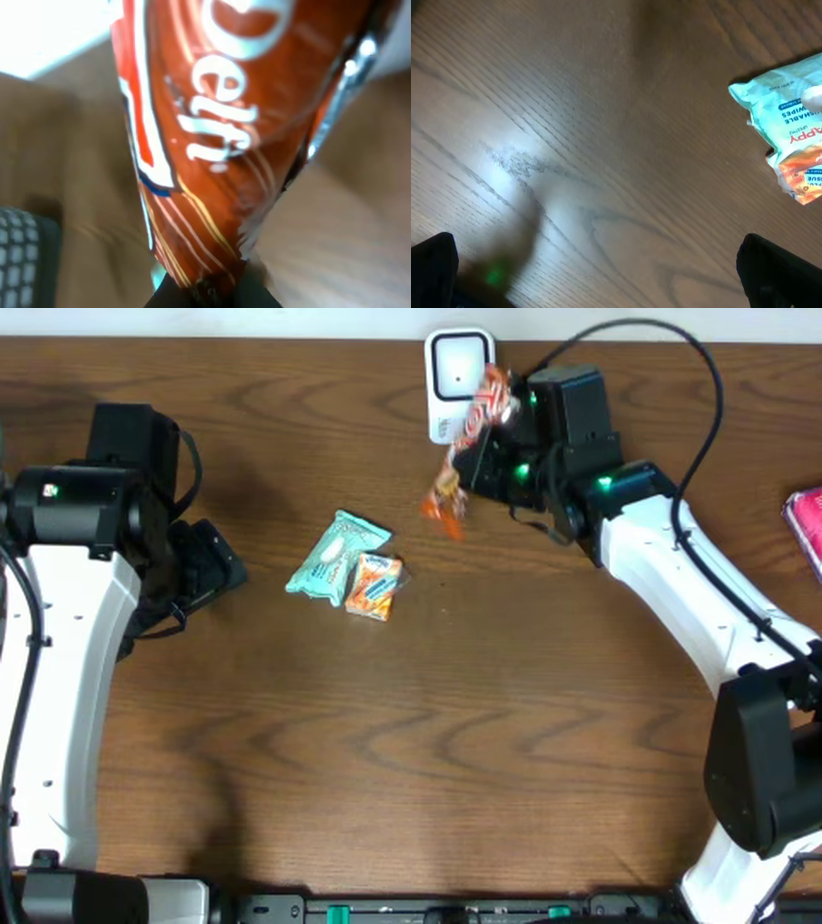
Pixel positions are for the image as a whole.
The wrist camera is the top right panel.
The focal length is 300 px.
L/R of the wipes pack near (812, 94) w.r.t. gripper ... right
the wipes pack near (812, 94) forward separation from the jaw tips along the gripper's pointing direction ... 16.7 cm
